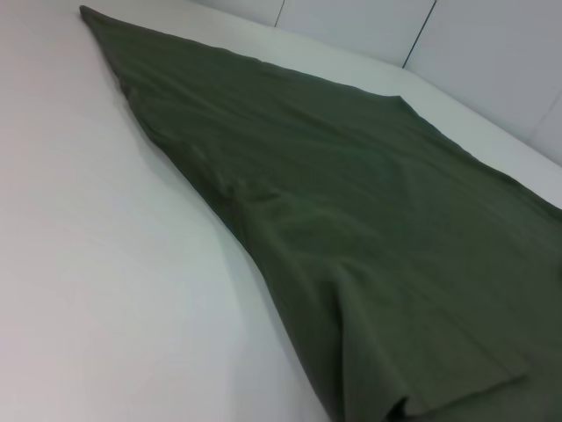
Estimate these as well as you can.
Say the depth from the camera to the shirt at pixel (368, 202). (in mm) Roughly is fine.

466 mm

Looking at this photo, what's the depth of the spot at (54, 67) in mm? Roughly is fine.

467 mm

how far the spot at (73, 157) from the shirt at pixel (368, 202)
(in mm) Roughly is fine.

245 mm

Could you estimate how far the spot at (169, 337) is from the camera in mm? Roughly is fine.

236 mm

